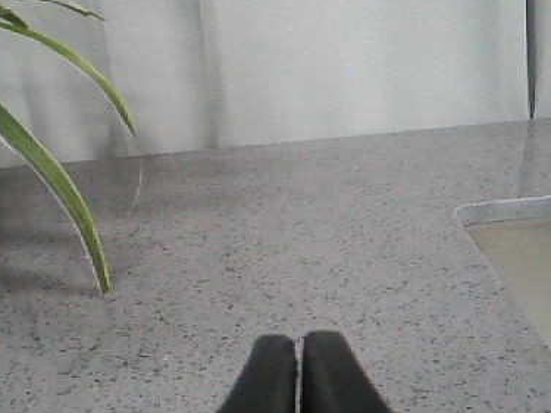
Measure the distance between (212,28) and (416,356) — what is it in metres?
0.372

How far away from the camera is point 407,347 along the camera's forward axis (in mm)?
340

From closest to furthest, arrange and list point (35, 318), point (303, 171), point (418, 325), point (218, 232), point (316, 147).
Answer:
point (418, 325)
point (35, 318)
point (218, 232)
point (303, 171)
point (316, 147)

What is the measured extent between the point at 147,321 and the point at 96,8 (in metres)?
0.324

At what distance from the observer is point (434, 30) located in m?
0.620

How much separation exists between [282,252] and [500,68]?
311mm

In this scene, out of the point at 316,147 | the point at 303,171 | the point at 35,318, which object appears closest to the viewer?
the point at 35,318

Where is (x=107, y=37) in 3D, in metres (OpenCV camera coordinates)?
(-0.140, -0.142, 0.611)

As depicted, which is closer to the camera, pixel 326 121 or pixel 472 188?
pixel 472 188

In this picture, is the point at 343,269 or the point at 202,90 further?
the point at 202,90

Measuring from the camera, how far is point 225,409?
0.091 m

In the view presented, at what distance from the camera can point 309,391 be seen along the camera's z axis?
0.316ft

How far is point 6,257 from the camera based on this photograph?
469 millimetres

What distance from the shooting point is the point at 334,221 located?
481 millimetres

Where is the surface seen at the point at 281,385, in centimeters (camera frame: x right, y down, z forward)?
(0.1, 2.4, 9.6)

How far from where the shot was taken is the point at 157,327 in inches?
14.81

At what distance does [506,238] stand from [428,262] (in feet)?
0.347

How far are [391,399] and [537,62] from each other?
0.431m

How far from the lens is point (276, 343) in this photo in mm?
114

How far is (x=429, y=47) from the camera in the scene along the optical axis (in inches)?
24.64

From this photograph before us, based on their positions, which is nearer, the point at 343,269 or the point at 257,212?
the point at 343,269

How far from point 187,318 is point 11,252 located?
0.522 feet

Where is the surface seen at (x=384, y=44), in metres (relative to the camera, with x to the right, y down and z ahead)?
(0.094, -0.140, 0.624)
